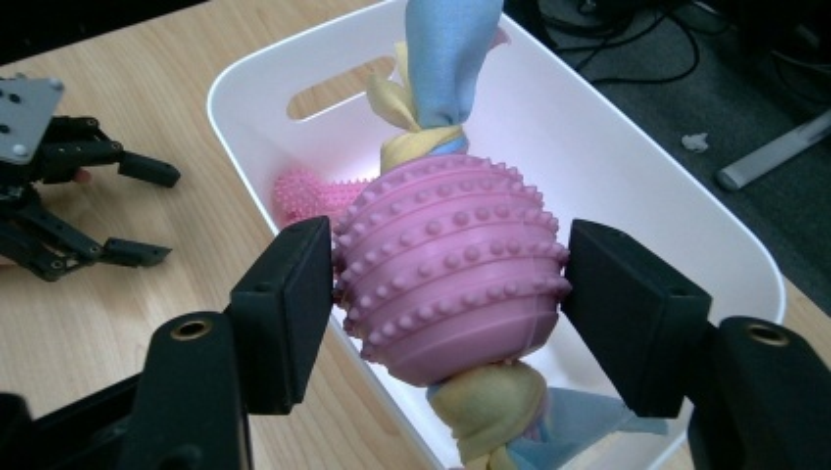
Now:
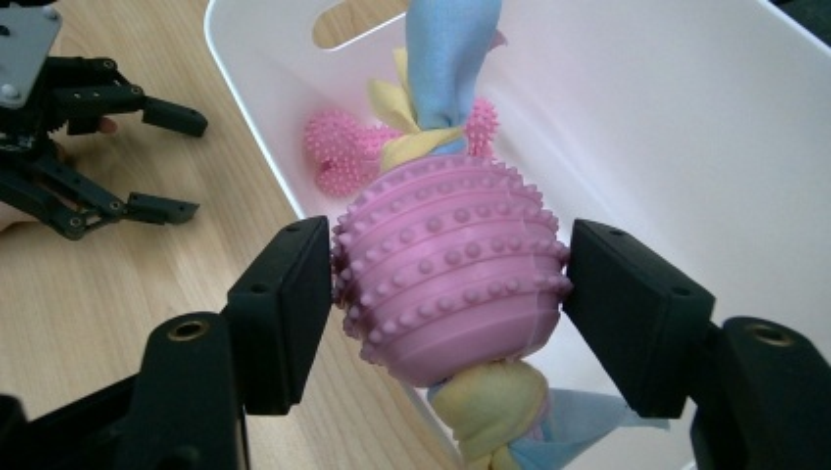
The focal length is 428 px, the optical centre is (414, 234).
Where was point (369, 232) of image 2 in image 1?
moved
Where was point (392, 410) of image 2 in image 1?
[350, 430]
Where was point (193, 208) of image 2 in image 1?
[165, 252]
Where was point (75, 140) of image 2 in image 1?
[48, 188]
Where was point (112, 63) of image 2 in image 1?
[95, 121]
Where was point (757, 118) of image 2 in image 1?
[623, 185]
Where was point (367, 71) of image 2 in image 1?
[329, 137]
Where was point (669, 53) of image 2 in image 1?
[562, 135]
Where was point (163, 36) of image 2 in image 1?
[136, 95]
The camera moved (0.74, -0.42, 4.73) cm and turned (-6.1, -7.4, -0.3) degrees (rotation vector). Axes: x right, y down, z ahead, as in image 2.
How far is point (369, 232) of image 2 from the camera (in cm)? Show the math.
Match in image 1: it moved, so can't triangulate
Depth by eye ≈ 9.3 cm
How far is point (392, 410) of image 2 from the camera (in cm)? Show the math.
Match in image 1: (350, 430)
Lens distortion: small
Without the rotation = (350, 430) rotated by (6.1, 7.4, 0.3) degrees = (406, 375)
Shift in y = 375 - 410 = -35 px
Pixels from centre = 375 - 234 = 141 px
Depth = (focal length · move down - pixels from centre · move ahead) / shift = (428 · (-0.42) - 141 · 4.73) / (-35) = (-179.76 - 666.93) / (-35) = -846.69 / (-35) = 24.2 cm
